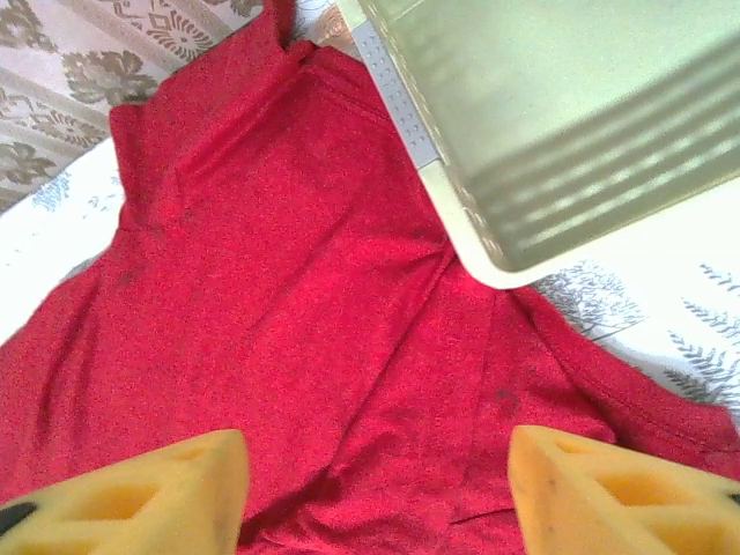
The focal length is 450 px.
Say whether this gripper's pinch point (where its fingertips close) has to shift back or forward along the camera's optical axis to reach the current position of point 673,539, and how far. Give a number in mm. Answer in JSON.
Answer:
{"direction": "back", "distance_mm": 34}

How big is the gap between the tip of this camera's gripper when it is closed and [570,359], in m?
0.181

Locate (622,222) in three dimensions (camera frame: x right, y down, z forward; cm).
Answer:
(13.2, -2.9, 23.7)

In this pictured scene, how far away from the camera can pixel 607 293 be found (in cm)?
24.1

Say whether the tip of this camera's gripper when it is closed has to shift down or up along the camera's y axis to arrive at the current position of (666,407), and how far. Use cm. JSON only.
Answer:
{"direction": "down", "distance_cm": 2.8}

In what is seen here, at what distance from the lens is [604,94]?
0.245 m

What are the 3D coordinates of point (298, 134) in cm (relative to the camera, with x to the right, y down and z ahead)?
(-5.2, -10.0, 31.7)

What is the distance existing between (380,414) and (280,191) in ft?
0.548

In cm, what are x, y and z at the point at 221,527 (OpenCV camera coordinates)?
(-2.7, 4.5, 8.0)

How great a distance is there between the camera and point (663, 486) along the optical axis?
6.9 centimetres

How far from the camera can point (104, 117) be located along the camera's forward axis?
15.82 inches

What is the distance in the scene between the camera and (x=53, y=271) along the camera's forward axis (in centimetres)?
40.7

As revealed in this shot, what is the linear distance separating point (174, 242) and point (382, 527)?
9.99 inches

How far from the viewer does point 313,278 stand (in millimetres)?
306

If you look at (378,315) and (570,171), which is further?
(378,315)

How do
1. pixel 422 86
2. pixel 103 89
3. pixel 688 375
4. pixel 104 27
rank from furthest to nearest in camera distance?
pixel 103 89, pixel 104 27, pixel 422 86, pixel 688 375

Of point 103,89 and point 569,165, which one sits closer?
point 569,165

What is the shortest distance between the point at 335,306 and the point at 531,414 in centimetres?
13.5

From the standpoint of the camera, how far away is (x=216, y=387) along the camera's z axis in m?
0.330

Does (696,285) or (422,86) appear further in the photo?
(422,86)

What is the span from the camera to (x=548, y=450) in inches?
3.04

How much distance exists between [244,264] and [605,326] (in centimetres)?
23.8

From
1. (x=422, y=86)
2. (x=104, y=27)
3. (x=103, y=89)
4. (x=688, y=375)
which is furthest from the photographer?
(x=103, y=89)

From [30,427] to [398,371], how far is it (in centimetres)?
35.0

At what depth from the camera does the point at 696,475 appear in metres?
0.069

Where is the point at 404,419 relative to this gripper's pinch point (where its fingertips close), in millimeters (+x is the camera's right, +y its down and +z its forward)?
(18, 51, 183)
